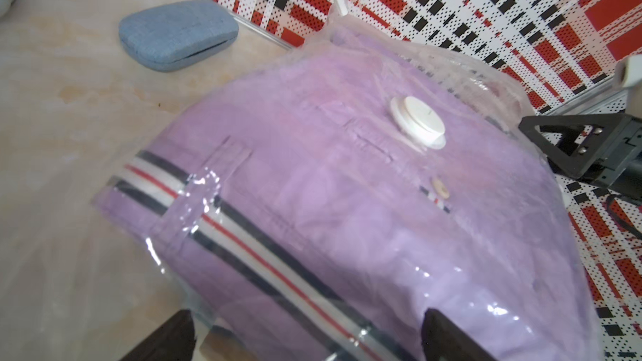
The depth of the round white valve cap at 419,121 is 0.161 m.
The forward offset of the grey-blue case at 169,35 from the gripper's fingertips along the approach axis is 0.247 m.
To center on the grey-blue case at 169,35, the arm must translate left.
As shown by the wrist cam, the gripper reaches the grey-blue case at 169,35 in aim by moving up.
With respect to the fingers, the round white valve cap at 419,121 is located on the right.
The gripper's vertical error to the round white valve cap at 419,121, expressed in its own frame, is 0.052 m up.
